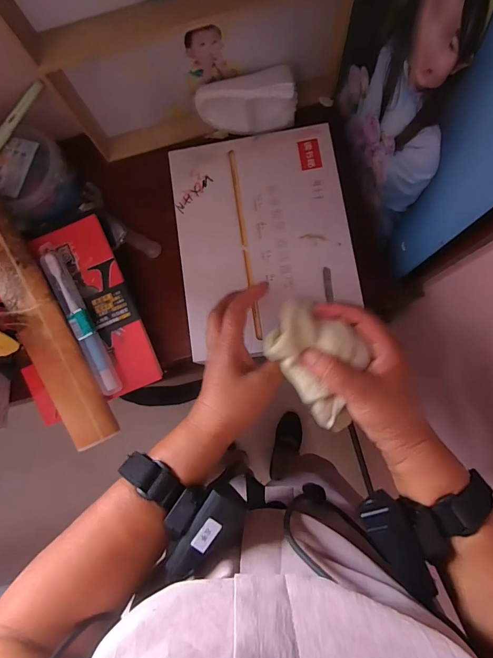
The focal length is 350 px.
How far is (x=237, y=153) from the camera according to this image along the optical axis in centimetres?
46.3

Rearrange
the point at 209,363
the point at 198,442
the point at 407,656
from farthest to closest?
the point at 209,363 → the point at 198,442 → the point at 407,656

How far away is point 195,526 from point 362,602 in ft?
0.428

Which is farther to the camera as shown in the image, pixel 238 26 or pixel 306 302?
pixel 238 26

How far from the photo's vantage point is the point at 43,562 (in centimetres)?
26.3

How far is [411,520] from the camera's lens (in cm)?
26.1

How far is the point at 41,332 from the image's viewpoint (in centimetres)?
43.4

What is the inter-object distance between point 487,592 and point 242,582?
0.177m

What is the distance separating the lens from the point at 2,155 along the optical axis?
0.470 meters

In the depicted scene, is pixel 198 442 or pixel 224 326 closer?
pixel 198 442

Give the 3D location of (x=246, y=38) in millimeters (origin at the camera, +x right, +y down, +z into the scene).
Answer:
(0, -364, 439)

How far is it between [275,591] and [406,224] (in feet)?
1.227

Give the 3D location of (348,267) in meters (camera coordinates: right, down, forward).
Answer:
(0.126, -0.075, 0.431)

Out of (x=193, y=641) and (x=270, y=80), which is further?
(x=270, y=80)

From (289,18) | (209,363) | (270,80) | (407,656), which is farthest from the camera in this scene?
(270,80)

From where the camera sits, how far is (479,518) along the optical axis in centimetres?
25.7

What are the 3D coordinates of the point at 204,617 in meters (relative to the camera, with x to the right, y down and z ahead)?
(-0.023, 0.161, 0.197)

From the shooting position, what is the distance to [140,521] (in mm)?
270

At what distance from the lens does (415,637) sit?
0.547ft

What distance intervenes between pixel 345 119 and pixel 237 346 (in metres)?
0.395

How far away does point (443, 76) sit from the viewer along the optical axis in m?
0.278

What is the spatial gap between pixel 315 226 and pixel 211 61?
0.848ft

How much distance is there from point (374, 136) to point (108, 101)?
1.176ft
